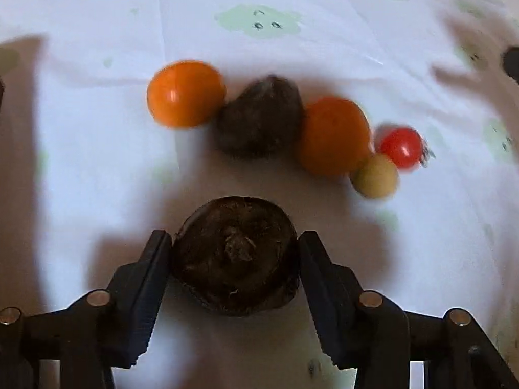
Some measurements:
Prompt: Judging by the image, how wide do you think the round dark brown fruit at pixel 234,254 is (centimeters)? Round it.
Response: 4 cm, roughly.

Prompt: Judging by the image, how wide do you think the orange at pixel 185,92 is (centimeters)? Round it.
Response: 4 cm, roughly.

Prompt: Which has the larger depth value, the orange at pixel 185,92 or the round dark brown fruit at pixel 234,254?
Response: The orange lies farther out.

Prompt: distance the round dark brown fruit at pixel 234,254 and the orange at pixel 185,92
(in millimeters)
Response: I'd say 77 mm.

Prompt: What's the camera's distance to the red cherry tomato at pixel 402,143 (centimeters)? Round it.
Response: Roughly 15 cm.

